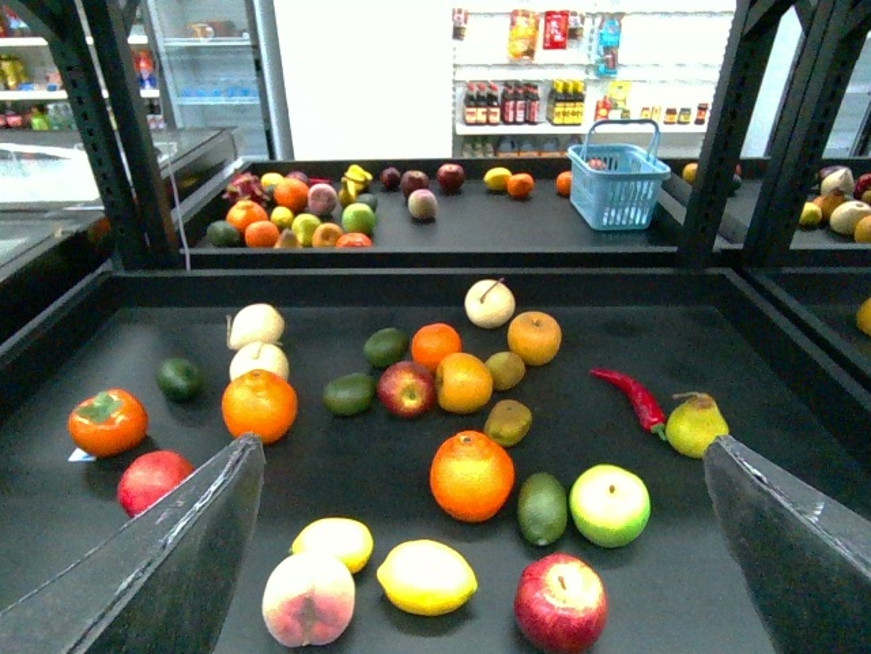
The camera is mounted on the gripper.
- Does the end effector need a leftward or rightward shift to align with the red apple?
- Right.
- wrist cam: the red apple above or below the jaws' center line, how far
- 36.7 centimeters down.
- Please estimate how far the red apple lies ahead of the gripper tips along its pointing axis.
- 21.4 centimeters.
